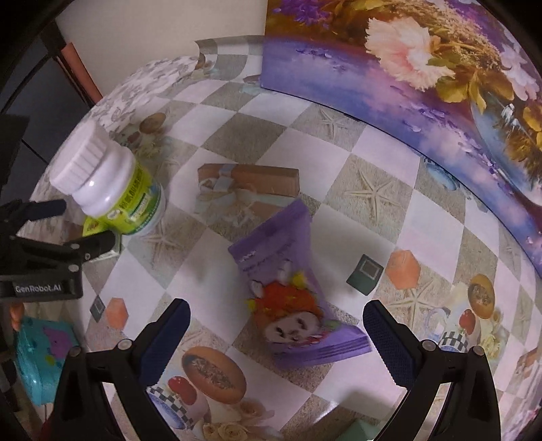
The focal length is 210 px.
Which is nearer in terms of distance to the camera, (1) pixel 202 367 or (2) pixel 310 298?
(2) pixel 310 298

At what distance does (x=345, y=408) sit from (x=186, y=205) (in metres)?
0.203

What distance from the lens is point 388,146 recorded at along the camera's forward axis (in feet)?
0.552

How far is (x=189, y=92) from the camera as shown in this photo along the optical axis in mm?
230

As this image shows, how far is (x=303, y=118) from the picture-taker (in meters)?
0.186

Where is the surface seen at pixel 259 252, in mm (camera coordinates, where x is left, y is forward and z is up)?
(8, 116, -7)

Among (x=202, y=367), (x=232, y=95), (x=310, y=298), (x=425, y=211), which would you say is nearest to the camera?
(x=310, y=298)

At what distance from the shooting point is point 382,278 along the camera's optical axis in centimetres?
13.2

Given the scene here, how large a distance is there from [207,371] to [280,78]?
0.958 feet

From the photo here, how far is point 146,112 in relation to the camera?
22.8 centimetres

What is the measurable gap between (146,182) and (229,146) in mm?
87

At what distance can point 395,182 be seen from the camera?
15.5 cm

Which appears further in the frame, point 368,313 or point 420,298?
point 420,298

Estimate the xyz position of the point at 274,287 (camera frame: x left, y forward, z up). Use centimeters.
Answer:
(0.0, 10.4, -2.5)

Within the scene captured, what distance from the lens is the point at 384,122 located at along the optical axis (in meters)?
0.165

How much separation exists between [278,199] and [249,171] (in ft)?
0.124

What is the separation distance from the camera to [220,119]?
197mm

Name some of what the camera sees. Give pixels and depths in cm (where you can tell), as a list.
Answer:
- green label (136,200): 12.4 cm
- large flower painting (423,68)
